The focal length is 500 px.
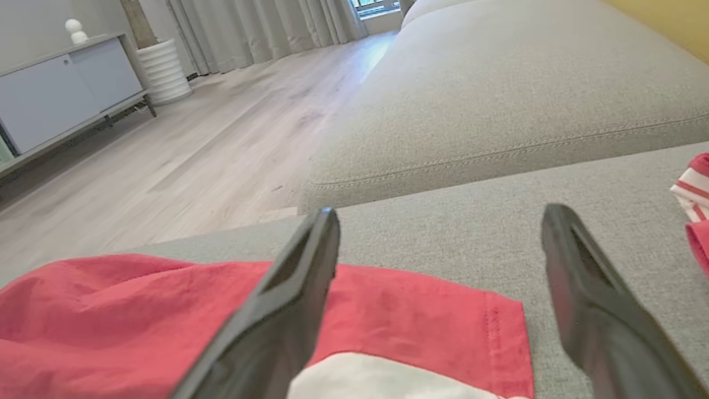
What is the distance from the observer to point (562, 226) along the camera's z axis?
3.63 inches

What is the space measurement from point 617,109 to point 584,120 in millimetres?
38

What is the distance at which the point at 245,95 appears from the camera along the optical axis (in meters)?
2.920

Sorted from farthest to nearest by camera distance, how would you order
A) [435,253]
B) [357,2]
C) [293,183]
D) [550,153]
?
[357,2] → [293,183] → [550,153] → [435,253]

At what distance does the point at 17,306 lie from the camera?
291 millimetres

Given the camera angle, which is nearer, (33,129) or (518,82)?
(518,82)

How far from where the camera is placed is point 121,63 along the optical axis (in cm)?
289.7

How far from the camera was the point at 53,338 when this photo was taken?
0.914 ft

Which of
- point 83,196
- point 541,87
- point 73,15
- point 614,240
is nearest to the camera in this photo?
point 614,240

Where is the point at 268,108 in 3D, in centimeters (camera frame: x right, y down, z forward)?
(-41.2, -45.0, 253.7)

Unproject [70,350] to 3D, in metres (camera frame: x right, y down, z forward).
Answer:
(-0.138, 0.074, 0.269)

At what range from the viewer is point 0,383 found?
0.257 metres

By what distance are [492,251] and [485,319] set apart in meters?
0.071

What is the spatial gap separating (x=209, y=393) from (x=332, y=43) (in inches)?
152.60

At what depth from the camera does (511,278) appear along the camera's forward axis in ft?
0.879

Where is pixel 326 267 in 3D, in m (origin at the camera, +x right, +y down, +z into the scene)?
(-0.005, 0.013, 0.098)

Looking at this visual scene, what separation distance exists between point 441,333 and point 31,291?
22.1 cm

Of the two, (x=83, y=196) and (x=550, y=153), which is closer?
(x=550, y=153)

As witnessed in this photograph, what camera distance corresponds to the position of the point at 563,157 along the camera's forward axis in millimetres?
513

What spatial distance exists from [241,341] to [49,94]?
277.7cm

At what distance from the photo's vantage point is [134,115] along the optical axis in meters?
3.308

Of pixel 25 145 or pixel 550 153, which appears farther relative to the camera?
pixel 25 145

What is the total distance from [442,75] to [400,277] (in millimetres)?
539
